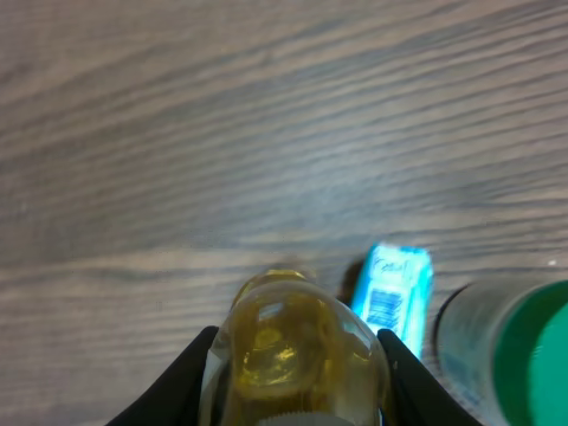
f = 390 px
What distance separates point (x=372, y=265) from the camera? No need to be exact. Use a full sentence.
The distance between the lens and point (x=372, y=265) is 0.16m.

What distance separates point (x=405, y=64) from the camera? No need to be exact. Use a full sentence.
The distance between the lens and point (x=405, y=64) is 0.22m.

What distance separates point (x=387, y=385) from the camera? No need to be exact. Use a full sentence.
The distance between the lens and point (x=387, y=385) is 0.07m.

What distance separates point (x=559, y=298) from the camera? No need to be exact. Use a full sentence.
The distance between the lens and point (x=559, y=298) is 0.12m.

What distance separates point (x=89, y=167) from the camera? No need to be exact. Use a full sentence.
The distance between the lens and point (x=89, y=167) is 0.22m.

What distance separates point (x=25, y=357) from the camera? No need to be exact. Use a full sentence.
The distance between the lens and point (x=25, y=357) is 0.20m.

